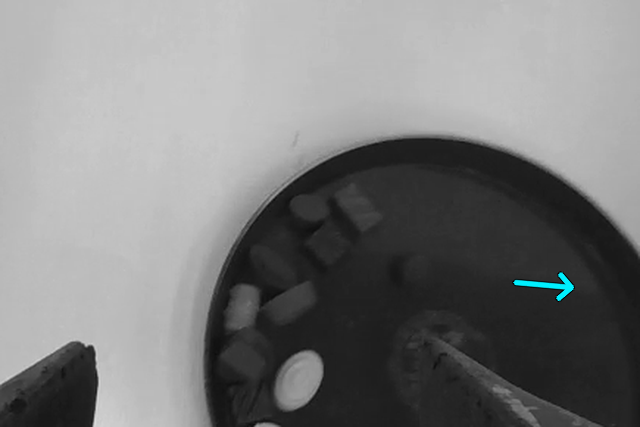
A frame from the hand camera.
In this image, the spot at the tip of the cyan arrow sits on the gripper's right.
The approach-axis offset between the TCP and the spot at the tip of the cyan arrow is 18.2 cm.
